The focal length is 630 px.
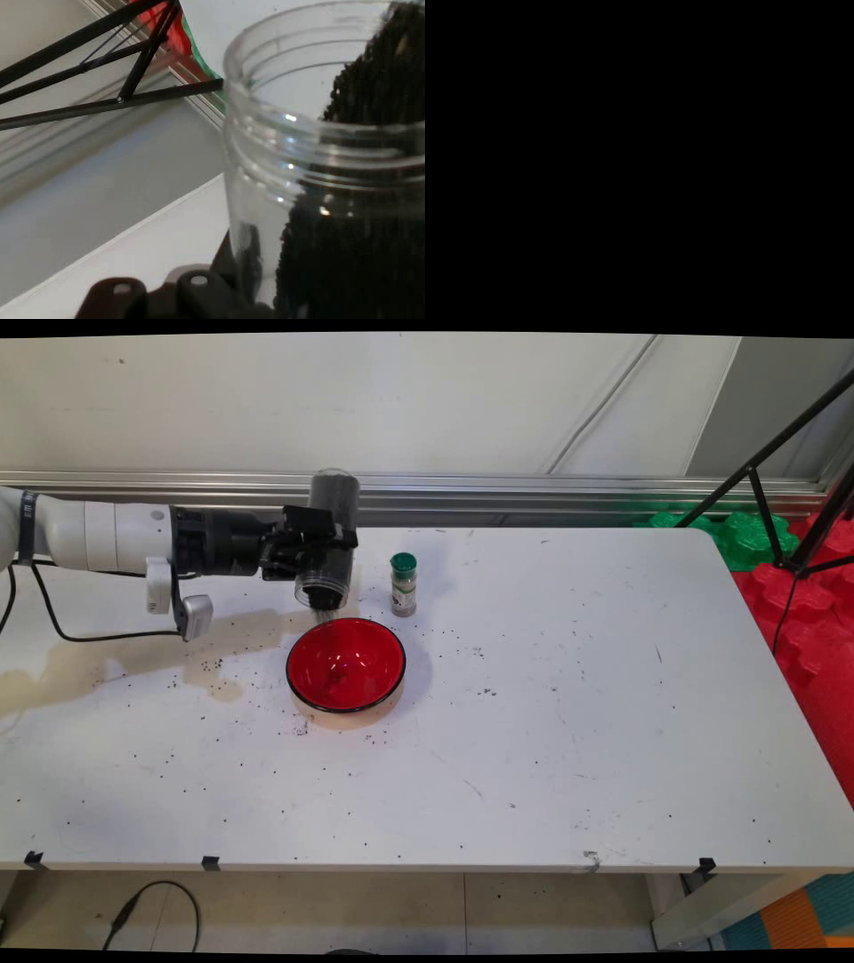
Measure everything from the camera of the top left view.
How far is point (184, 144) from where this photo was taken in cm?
106.4

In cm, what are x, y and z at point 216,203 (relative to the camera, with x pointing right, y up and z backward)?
(0.6, -6.5, -93.2)

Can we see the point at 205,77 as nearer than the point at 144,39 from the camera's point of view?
Yes

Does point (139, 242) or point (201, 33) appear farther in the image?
point (139, 242)

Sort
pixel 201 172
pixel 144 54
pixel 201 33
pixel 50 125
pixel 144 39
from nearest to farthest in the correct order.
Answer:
1. pixel 201 33
2. pixel 144 54
3. pixel 201 172
4. pixel 50 125
5. pixel 144 39

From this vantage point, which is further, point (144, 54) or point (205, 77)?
point (205, 77)

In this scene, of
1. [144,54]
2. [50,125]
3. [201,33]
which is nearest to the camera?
[201,33]

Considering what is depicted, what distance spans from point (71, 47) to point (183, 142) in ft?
0.874

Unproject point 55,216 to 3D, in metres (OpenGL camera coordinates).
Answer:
(-0.253, -0.092, -1.024)

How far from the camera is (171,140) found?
1085mm

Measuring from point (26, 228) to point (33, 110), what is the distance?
256 millimetres

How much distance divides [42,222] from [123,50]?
31.9 centimetres

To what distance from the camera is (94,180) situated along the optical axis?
3.504 feet

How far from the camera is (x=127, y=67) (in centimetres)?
118.8

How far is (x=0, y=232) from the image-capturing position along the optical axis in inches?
40.72

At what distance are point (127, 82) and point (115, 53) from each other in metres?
0.246

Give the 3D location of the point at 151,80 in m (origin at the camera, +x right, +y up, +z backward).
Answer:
(-0.112, 0.145, -1.145)

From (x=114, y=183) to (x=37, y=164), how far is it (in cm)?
16.0

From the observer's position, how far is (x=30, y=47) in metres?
1.559

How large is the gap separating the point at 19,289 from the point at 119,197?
201mm

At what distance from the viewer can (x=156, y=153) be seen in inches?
42.21

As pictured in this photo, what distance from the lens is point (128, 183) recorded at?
1.033m

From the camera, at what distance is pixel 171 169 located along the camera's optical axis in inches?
40.31
